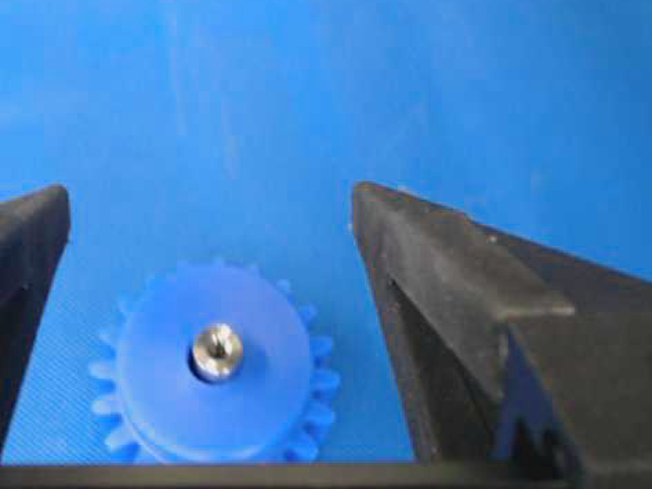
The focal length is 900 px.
> Teleop here, how wide is the silvery shaft so I can set the jaws? Reply in plain English.
I'd estimate 1.2 cm.
